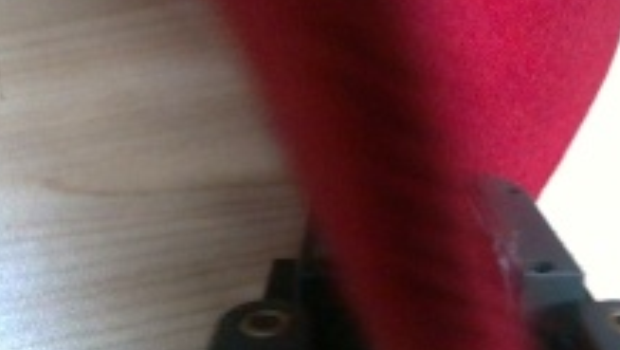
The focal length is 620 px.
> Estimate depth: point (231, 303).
Approx. 0.13 m.
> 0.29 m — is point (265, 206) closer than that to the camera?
Yes.
